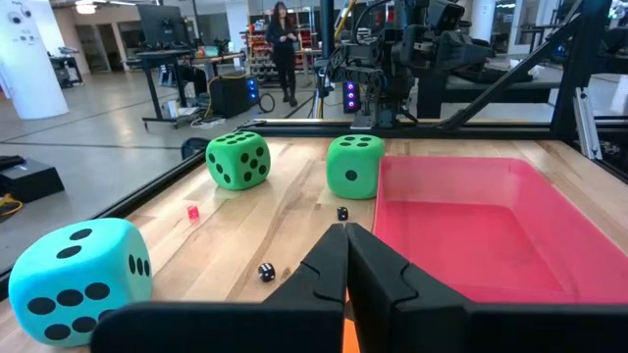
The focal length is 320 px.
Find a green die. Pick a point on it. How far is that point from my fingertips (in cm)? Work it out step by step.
Where the fingertips would meet: pixel (346, 235), depth ≈ 11.0 cm
Green die: pixel (236, 152), depth ≈ 49.7 cm
Forward = object depth − fingertip depth = 49.7 − 11.0 = 38.7 cm
Right of the fingertips ≈ -13.5 cm
Down from the fingertips ≈ -6.1 cm
Total distance = √(forward² + right² + down²) = √(38.7² + (-13.5)² + (-6.1)²) = 41.4 cm
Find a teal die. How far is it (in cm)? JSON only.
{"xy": [81, 271], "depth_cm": 24.3}
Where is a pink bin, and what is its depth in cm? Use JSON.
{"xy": [474, 216], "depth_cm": 41.5}
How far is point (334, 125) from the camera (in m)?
0.806
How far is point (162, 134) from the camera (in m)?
3.941
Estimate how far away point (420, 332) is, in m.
0.047
